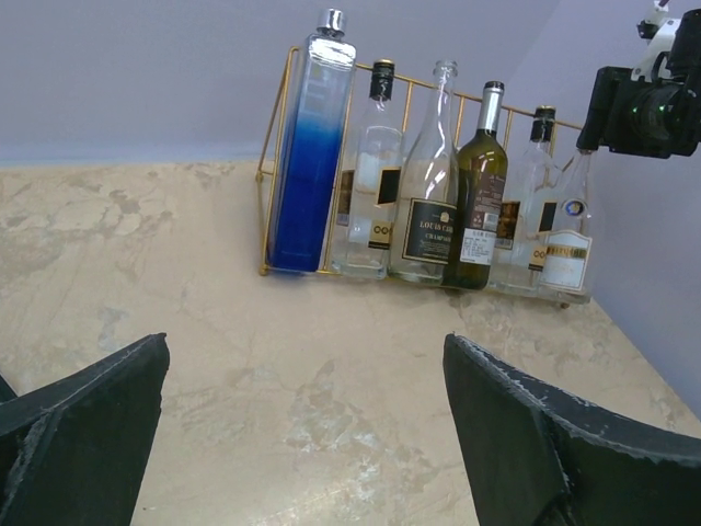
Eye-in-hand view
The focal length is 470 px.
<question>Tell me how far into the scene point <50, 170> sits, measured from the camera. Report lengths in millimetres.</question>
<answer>Approximately 586 mm</answer>
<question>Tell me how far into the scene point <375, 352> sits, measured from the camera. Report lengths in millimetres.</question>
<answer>Approximately 584 mm</answer>
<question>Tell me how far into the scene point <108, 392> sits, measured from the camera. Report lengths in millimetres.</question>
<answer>Approximately 98 mm</answer>
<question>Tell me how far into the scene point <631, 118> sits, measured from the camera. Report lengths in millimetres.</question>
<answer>Approximately 566 mm</answer>
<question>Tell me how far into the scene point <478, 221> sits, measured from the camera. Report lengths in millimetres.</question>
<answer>Approximately 648 mm</answer>
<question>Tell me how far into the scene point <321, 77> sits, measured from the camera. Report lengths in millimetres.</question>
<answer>Approximately 540 mm</answer>
